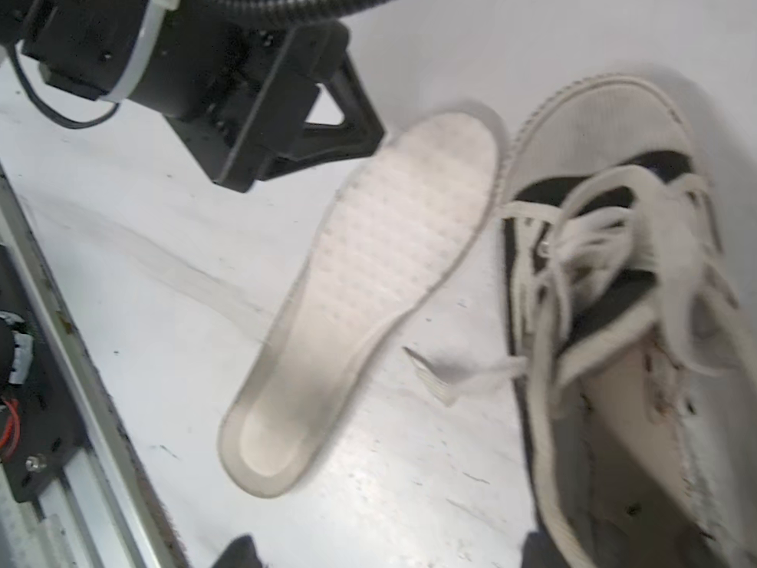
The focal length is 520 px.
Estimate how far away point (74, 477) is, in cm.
35.3
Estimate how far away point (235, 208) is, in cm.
35.0
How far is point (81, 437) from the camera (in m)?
0.356
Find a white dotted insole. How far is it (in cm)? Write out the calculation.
Pixel: (405, 217)
Endpoints: (224, 466), (477, 119)
Size in pixels = √((477 − 224)² + (466 − 119)²) = 429 px
Real size ≈ 24.1 cm
Distance from the camera = focal length × real size ÷ size in pixels = 520 × 24.1 ÷ 429 = 29.2 cm
